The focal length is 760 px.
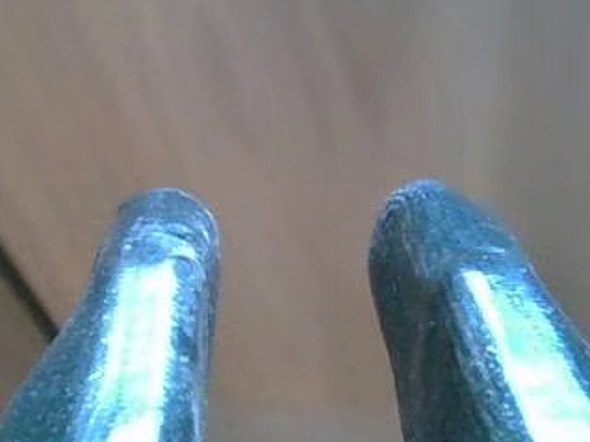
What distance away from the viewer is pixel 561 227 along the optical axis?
1.320ft

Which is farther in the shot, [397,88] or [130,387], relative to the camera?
[397,88]

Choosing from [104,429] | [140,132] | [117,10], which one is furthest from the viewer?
[140,132]

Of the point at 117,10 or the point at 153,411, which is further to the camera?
the point at 117,10

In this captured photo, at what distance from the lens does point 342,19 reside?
32.1cm

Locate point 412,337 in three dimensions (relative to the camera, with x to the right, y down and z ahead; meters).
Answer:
(0.012, 0.012, 0.078)

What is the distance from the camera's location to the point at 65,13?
346 millimetres

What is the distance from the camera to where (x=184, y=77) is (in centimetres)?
36.6

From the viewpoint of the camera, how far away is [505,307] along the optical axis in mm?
67

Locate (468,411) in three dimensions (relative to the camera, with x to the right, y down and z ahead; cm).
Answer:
(1.4, 1.6, 6.3)

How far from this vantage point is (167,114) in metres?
0.39

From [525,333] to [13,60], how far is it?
369 millimetres

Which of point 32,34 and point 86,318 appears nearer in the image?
point 86,318

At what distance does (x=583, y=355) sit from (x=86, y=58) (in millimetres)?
343

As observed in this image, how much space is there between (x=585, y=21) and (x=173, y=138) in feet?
0.70

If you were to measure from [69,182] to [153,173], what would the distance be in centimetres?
6.5

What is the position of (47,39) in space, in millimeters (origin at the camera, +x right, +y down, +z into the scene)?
(-124, -90, 363)

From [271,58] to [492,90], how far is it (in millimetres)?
101

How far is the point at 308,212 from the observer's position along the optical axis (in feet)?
1.42

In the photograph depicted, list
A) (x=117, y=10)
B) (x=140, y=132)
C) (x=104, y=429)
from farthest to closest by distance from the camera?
(x=140, y=132)
(x=117, y=10)
(x=104, y=429)

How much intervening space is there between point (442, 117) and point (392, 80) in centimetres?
3.2

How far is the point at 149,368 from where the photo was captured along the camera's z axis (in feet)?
0.20

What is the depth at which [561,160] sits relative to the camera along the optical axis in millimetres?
364
